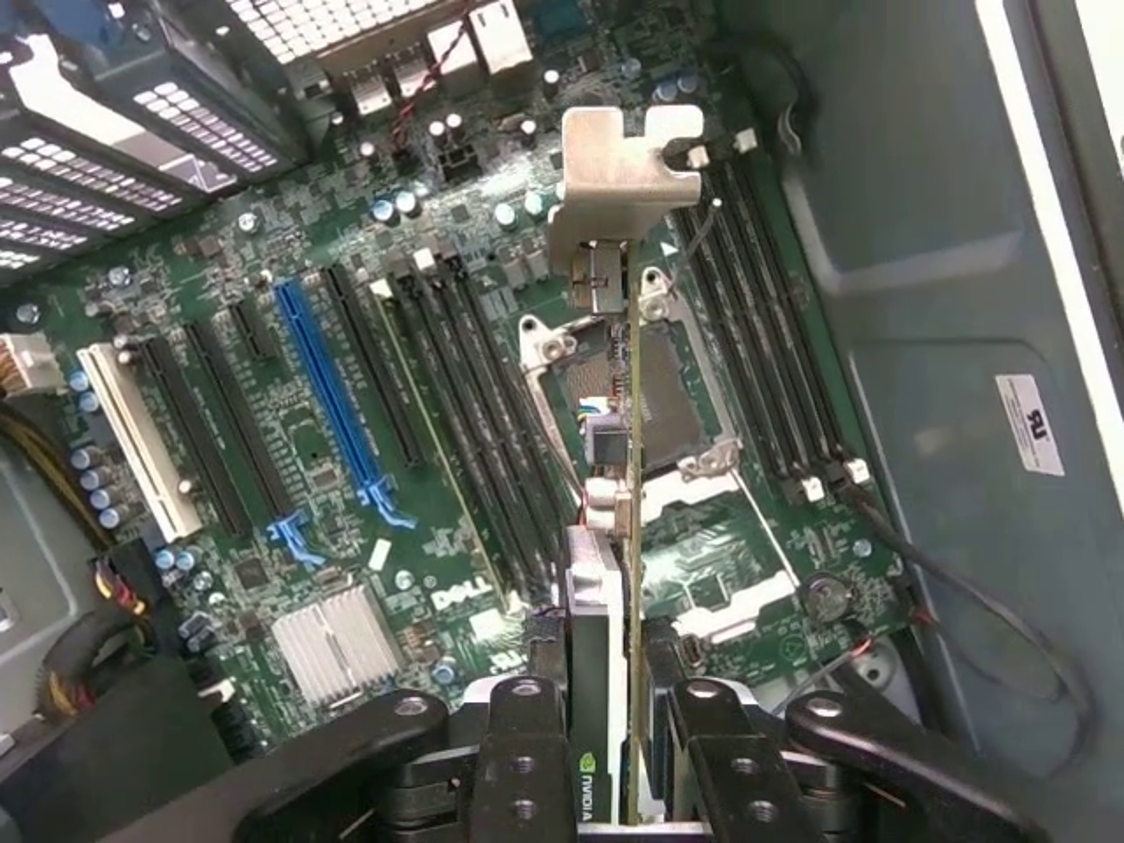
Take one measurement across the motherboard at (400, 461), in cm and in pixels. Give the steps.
Real size ~ 30.5 cm
Edges: (156, 570), (810, 280)
Apparent size = sqrt((810 - 156)**2 + (570 - 280)**2) = 715 px
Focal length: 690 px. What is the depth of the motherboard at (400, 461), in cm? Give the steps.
Depth = focal length * real size / apparent size = 690 * 30.5 / 715 = 29.4 cm
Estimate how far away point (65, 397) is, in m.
0.291
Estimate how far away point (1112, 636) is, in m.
0.194
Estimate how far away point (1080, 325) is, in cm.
15.2
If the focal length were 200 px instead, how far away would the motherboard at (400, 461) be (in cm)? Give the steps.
Depth = focal length * real size / apparent size = 200 * 30.5 / 715 = 8.5 cm
